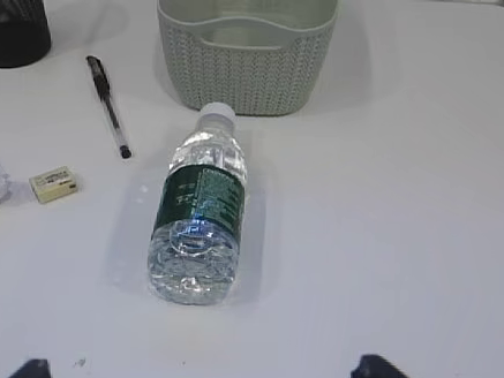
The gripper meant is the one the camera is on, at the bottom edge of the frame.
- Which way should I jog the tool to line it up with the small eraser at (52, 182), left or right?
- left
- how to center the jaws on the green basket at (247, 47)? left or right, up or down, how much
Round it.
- right: 2 in and up: 1 in
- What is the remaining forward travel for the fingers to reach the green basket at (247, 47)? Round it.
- roughly 15 in
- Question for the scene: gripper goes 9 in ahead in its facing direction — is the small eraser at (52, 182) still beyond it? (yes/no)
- yes
